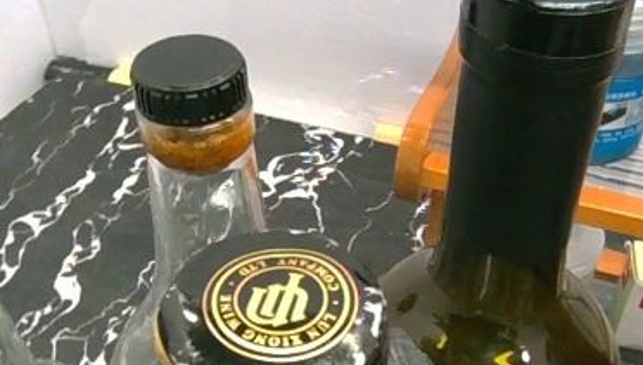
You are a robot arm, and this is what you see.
1. The black-capped bottle at 273,324 is less than 20 centimetres from camera, true? Answer yes or no.
Yes.
2. Is it the case that the surface at 230,293 is closer to the camera than the surface at 311,182? Answer yes or no.
Yes.
3. Distance of the surface at 254,360 from the lens (centimeters)? Roughly is fine. Spell it out.
Nine centimetres.
